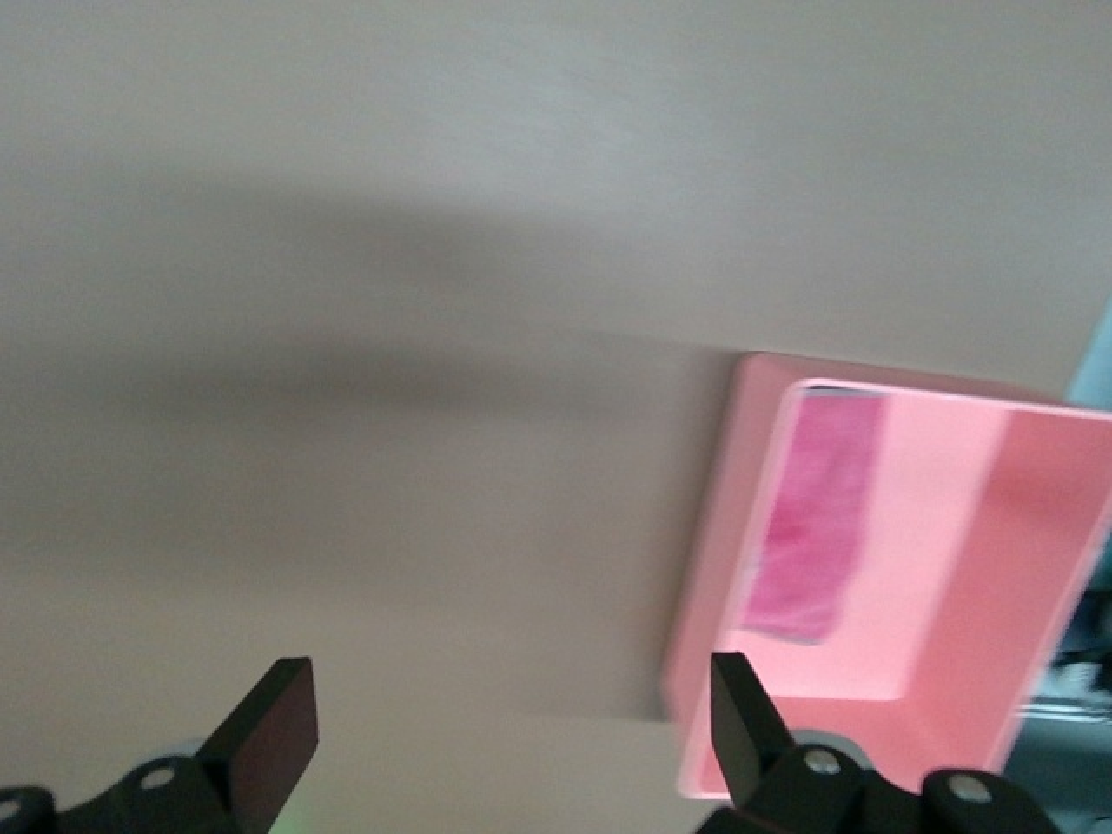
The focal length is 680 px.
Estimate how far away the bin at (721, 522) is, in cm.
48.8
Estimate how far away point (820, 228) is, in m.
0.46
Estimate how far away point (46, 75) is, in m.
0.38
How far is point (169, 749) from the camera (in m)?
0.54
